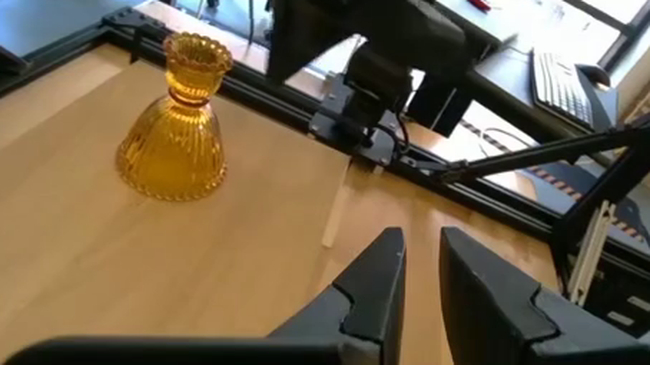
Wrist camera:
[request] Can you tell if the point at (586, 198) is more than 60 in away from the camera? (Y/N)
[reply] N
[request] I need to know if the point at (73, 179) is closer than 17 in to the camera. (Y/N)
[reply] Y
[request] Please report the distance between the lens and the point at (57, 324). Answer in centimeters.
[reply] Looks like 22.8 cm.
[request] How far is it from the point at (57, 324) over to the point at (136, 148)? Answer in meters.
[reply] 0.115 m or so.
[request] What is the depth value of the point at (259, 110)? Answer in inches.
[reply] 26.5 in.
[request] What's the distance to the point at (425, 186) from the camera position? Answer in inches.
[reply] It's roughly 26.9 in from the lens.
